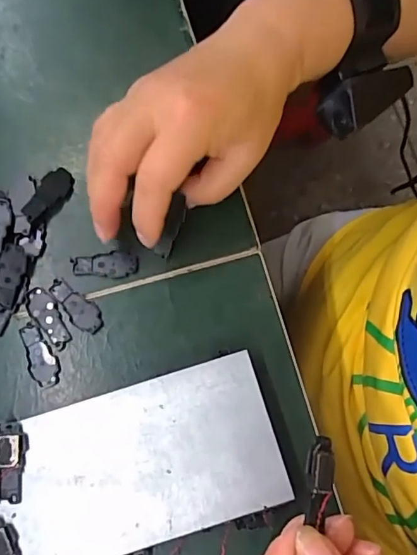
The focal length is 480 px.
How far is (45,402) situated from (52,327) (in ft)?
0.141

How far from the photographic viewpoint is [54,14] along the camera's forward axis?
34.4 cm

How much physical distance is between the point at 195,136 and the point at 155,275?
8.8 cm

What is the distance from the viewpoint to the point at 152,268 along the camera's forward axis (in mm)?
291

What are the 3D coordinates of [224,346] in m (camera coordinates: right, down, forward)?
(0.010, 0.040, 0.279)

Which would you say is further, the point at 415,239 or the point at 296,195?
the point at 296,195

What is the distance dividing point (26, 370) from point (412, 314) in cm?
22.2

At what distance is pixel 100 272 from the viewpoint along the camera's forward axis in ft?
0.958

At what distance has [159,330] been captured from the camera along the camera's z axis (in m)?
0.282

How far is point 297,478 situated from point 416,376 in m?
0.087

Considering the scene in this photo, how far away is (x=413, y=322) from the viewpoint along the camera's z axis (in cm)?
26.8

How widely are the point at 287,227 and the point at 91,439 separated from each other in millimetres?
961

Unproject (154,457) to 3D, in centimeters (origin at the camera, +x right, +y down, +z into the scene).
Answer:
(-2.8, 9.3, 24.7)

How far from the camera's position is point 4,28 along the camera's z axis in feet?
1.132

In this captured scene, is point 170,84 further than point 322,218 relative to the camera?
No

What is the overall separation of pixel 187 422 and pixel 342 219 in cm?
33.7

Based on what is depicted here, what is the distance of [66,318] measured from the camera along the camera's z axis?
11.20 inches

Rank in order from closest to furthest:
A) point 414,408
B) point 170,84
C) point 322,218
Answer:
point 170,84 < point 414,408 < point 322,218

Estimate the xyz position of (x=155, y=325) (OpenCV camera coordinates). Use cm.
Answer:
(-3.1, 2.8, 28.4)

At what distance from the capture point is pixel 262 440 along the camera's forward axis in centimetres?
24.8

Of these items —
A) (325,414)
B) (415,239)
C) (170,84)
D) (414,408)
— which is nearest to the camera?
(170,84)

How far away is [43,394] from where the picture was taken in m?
0.273

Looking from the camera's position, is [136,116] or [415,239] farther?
[415,239]
